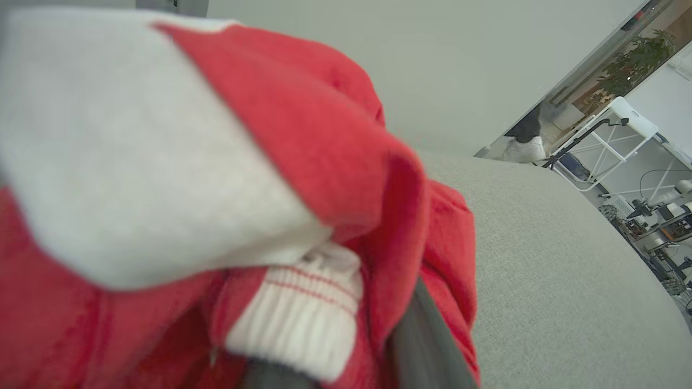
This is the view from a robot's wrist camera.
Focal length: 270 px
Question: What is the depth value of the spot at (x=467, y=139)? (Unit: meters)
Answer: 0.849 m

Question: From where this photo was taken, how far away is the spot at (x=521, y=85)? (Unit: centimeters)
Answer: 71.7 cm

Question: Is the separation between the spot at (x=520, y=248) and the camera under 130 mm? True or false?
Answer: false

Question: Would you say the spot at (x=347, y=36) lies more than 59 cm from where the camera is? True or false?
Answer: false

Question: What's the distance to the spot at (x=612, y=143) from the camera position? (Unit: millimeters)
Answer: 2040 mm

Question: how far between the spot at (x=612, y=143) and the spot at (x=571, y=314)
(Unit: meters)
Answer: 2.716 m

